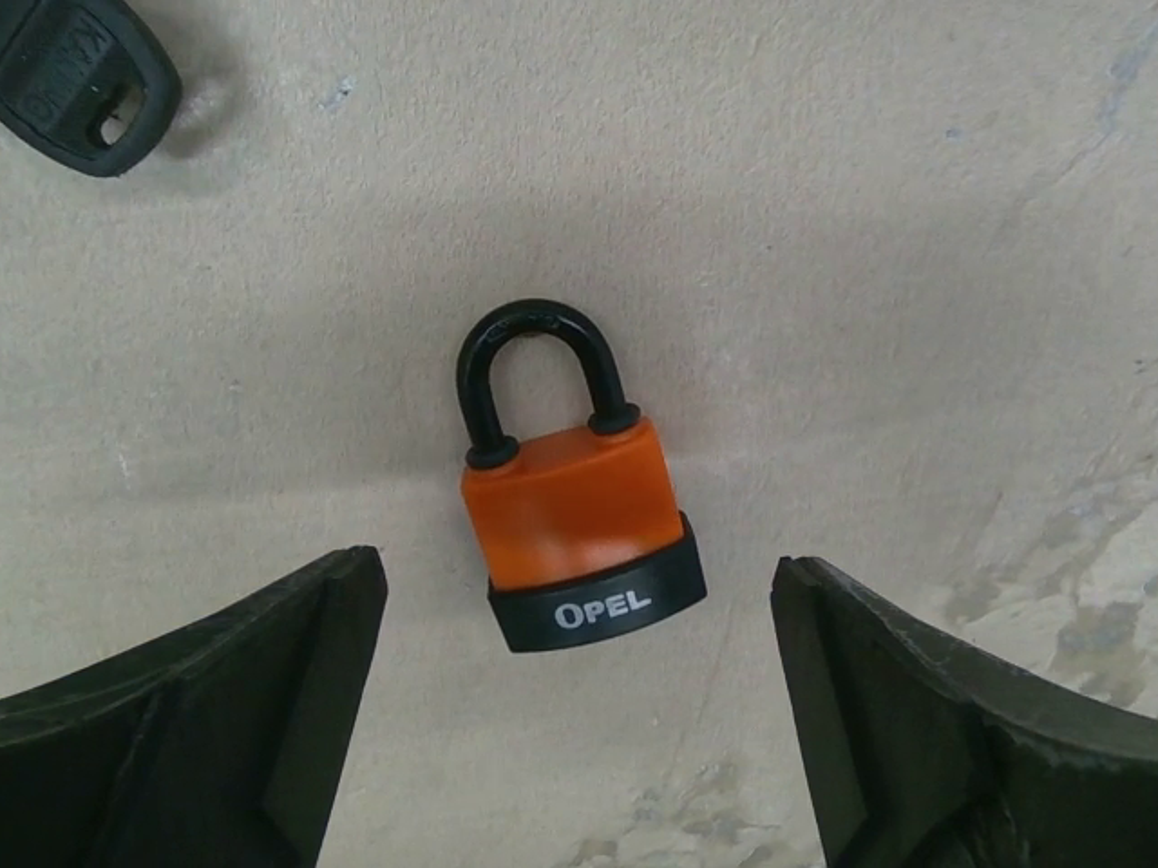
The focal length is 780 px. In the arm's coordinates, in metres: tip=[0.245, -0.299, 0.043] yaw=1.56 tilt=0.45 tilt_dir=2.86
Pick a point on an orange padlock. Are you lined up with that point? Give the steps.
Orange padlock: pixel (581, 528)
Where the gripper would land: (571, 536)
Offset right in the picture ≈ 0.003 m
Offset up in the picture ≈ 0.002 m
Picture right, in the arm's axes = (cos(yaw), sin(yaw)) = (cos(1.56), sin(1.56)) = (0.011, 1.000)
Picture up, in the arm's axes = (-sin(yaw), cos(yaw)) = (-1.000, 0.011)
Move = offset right × picture right + offset up × picture up = 0.003 × (0.011, 1.000) + 0.002 × (-1.000, 0.011) = (-0.002, 0.003) m
New position = tip + move = (0.245, -0.299) + (-0.002, 0.003) = (0.243, -0.296) m
Length of the move = √((-0.002)² + 0.003²) = 0.004 m
Lined up (within 0.02 m)? 0.004 < 0.02, so yes
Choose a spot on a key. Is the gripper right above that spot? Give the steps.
Key: pixel (66, 64)
Where the gripper would land: (571, 536)
Offset right in the picture ≈ -0.074 m
Offset up in the picture ≈ 0.086 m
Picture right, in the arm's axes = (cos(yaw), sin(yaw)) = (cos(1.56), sin(1.56)) = (0.011, 1.000)
Picture up, in the arm's axes = (-sin(yaw), cos(yaw)) = (-1.000, 0.011)
Move = offset right × picture right + offset up × picture up = -0.074 × (0.011, 1.000) + 0.086 × (-1.000, 0.011) = (-0.087, -0.073) m
New position = tip + move = (0.245, -0.299) + (-0.087, -0.073) = (0.158, -0.372) m
Length of the move = √((-0.087)² + (-0.073)²) = 0.114 m
Lined up (within 0.02 m)? 0.114 ≥ 0.02, so no
